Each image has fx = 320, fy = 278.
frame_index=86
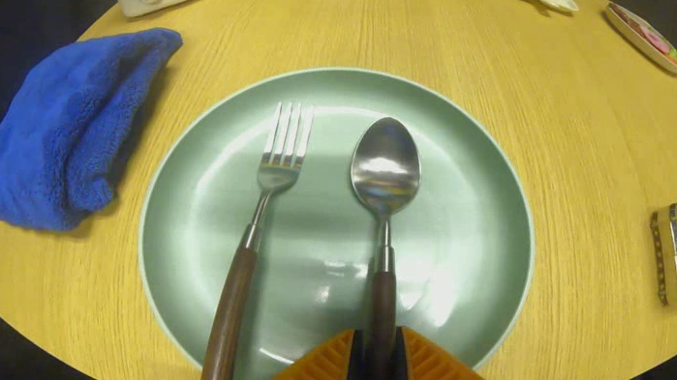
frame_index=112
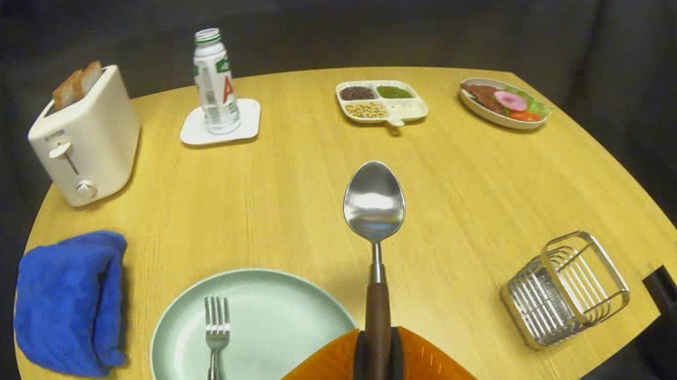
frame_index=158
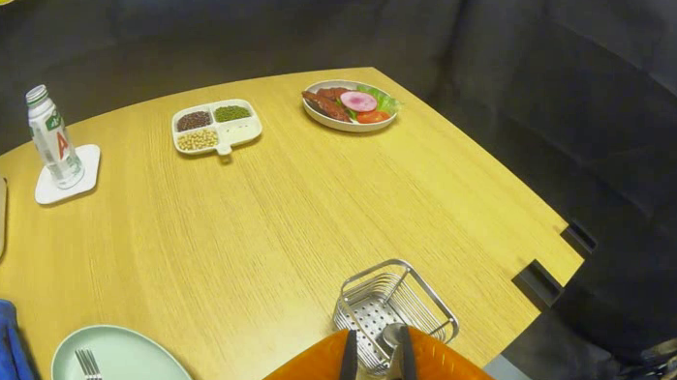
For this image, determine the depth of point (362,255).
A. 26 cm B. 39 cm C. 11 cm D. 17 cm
B
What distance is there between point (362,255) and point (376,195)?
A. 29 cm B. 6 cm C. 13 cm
C
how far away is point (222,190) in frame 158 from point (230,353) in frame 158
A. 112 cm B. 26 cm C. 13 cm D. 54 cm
B
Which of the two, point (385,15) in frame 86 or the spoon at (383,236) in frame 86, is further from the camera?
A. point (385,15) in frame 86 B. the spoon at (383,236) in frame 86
A
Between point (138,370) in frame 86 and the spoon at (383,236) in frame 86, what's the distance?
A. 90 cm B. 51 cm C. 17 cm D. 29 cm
C
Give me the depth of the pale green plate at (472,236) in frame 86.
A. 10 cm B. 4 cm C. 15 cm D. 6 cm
C
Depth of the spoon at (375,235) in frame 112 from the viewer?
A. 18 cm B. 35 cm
A
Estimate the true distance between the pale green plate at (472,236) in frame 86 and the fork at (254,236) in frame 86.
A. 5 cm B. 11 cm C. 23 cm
B
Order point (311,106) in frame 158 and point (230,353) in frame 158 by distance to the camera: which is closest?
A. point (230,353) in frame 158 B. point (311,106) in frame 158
A
